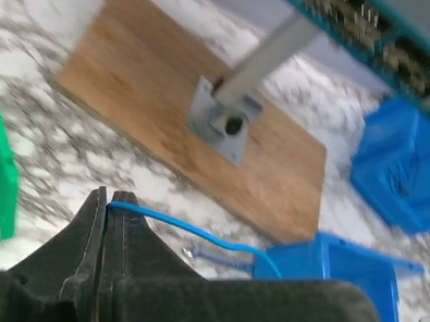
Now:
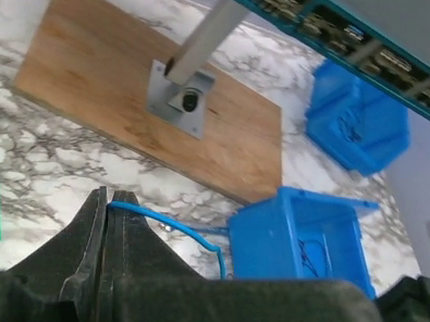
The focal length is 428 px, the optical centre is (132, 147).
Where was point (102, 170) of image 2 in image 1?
[131, 182]
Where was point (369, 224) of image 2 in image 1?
[406, 288]
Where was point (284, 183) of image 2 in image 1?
[320, 228]
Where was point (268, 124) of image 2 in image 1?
[311, 163]
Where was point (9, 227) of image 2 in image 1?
[25, 226]
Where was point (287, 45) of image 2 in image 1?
[341, 84]
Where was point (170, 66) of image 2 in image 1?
[218, 86]
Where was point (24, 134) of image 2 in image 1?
[56, 131]
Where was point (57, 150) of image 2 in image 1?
[87, 154]
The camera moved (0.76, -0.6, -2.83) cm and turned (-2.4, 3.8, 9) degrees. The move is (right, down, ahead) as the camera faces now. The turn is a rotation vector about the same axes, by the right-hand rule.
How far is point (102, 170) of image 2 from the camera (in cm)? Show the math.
Match in image 1: (131, 182)
Lens distortion: small
Corrected for the turn = (131, 182) rotated by (2.4, -3.8, -9) degrees = (107, 166)
Disparity in x = 107 - 102 = 5 px, too small to triangulate
Depth ≈ 53.1 cm
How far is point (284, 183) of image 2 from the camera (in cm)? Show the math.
Match in image 1: (320, 228)
Lens distortion: small
Corrected for the turn = (320, 228) rotated by (2.4, -3.8, -9) degrees = (295, 181)
Disparity in x = 295 - 284 = 11 px
Pixels from centre = 295 - 132 = 163 px
Depth = (focal length · move right - pixels from centre · move ahead) / disparity = (428 · 0.76 - 163 · (-2.83)) / 11 = (325.28 - (-461.29)) / 11 = 786.57 / 11 = 71.5 cm
